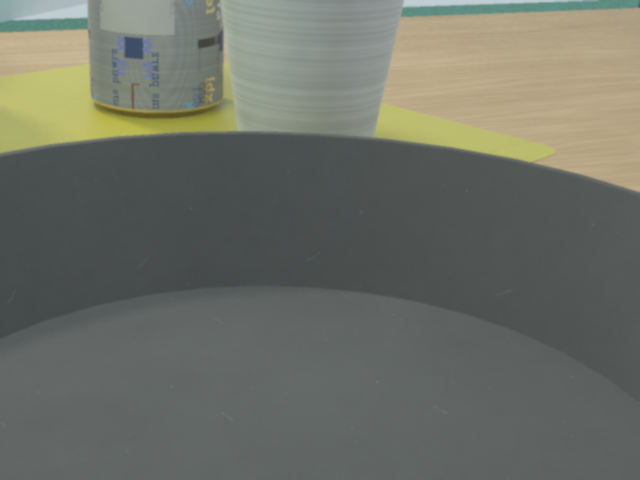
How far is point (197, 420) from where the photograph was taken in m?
0.247

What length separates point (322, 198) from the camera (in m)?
0.325

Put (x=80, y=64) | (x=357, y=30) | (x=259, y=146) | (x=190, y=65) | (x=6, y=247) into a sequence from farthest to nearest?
(x=80, y=64), (x=190, y=65), (x=357, y=30), (x=259, y=146), (x=6, y=247)

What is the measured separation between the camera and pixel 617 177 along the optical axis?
454 millimetres

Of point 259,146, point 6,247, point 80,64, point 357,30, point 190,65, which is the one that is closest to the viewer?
point 6,247

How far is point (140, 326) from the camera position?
0.956 ft

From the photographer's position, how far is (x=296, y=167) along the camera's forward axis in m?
0.327

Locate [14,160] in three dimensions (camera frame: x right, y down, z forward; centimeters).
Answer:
(-8.6, -2.2, 29.6)

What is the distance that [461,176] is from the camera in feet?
1.042

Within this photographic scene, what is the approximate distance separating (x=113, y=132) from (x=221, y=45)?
0.074 meters

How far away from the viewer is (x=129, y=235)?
31.1 cm

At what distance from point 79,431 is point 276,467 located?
47 mm

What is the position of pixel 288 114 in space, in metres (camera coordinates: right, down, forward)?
(-0.012, -0.049, 0.410)

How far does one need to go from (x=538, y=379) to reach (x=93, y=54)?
312mm

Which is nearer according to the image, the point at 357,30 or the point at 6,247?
the point at 6,247

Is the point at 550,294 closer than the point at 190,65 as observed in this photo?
Yes

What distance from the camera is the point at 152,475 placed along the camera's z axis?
226mm

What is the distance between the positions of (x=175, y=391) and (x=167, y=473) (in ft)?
0.115

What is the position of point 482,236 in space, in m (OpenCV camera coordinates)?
(0.048, -0.001, 0.311)

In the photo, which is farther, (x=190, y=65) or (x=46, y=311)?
(x=190, y=65)

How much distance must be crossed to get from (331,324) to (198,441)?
70 millimetres

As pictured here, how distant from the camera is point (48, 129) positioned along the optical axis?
1.580 ft

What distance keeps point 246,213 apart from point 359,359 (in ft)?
0.222
